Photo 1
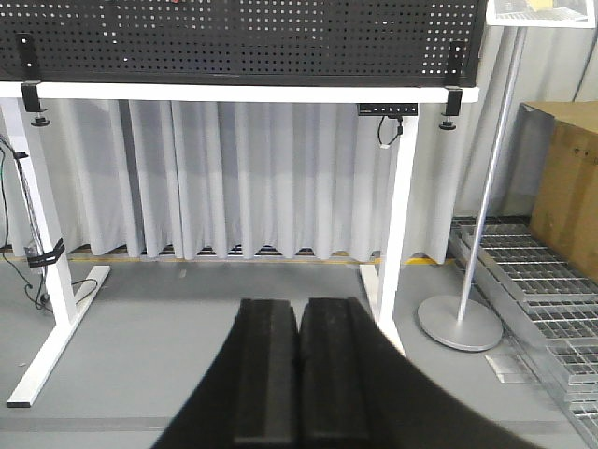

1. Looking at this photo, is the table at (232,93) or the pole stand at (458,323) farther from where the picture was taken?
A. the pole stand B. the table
A
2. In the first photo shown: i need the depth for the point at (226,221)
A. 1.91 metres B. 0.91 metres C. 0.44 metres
A
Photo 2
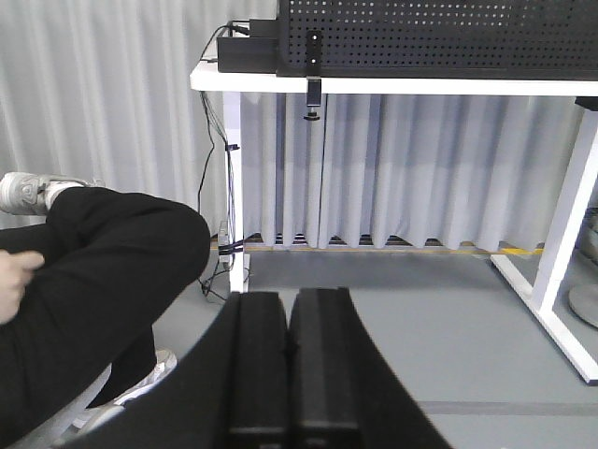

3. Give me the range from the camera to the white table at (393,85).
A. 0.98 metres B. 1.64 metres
A
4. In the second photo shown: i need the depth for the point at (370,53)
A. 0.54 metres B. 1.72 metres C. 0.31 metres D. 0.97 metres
D
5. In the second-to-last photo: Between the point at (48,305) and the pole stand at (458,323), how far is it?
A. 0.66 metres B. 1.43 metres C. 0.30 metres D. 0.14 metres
B
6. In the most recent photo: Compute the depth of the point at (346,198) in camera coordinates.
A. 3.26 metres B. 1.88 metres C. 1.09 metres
B
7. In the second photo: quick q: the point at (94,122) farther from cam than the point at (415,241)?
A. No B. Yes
A
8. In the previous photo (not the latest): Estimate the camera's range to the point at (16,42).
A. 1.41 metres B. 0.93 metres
B
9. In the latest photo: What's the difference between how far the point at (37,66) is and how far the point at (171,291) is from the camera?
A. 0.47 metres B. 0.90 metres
B
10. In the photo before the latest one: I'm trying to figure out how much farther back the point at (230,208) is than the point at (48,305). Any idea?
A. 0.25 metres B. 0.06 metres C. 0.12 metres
A
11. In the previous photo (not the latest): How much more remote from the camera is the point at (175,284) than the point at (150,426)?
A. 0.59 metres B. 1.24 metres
A
